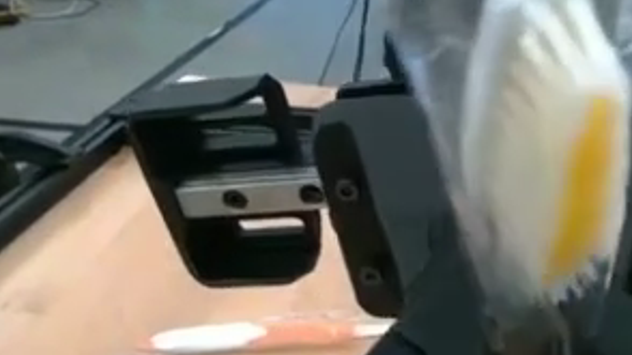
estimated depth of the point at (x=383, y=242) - 15.3 cm
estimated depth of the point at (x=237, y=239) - 19.9 cm
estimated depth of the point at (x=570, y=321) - 7.4 cm
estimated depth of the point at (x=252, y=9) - 417.9 cm
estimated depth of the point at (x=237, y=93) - 17.4 cm
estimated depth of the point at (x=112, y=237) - 51.4 cm
